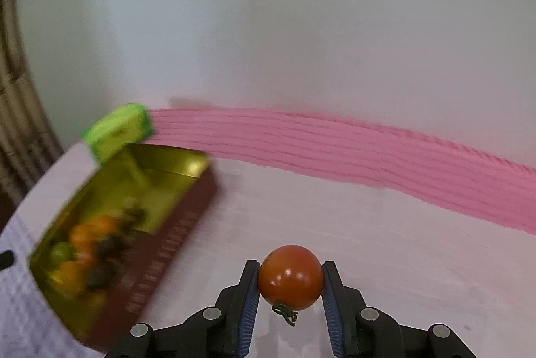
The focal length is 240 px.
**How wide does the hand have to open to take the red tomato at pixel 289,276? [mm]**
30 mm

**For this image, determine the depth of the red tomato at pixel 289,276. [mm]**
101 mm

